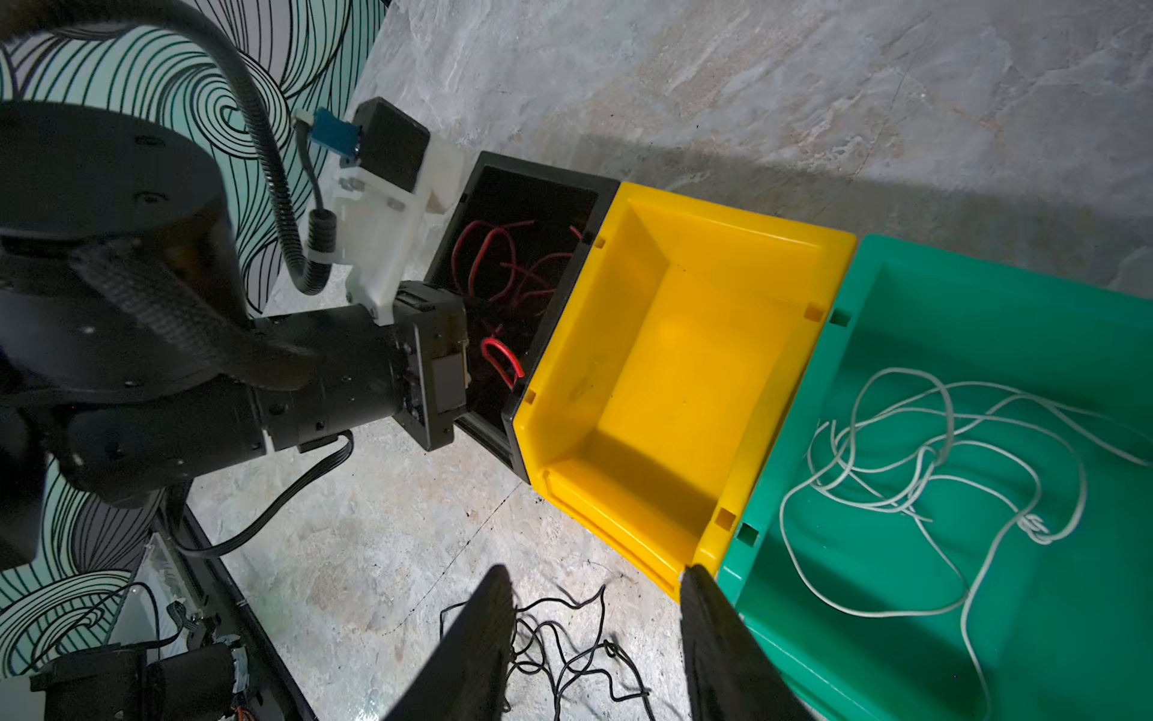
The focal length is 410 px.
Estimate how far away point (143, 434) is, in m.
0.139
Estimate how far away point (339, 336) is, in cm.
18.2
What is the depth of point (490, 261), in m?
0.298
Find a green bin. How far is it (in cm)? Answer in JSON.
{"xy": [998, 299], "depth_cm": 14.2}
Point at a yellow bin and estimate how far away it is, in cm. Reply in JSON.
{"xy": [718, 325], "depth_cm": 26.0}
